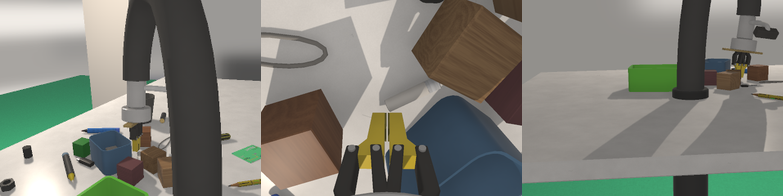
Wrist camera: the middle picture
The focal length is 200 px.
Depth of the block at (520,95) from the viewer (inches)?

5.4 in

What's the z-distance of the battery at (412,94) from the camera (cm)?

15.5 cm

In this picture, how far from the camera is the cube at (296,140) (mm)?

117 mm

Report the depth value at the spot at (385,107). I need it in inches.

6.7 in

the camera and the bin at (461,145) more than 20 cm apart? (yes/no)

no

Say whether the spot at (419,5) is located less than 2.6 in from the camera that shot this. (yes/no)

no

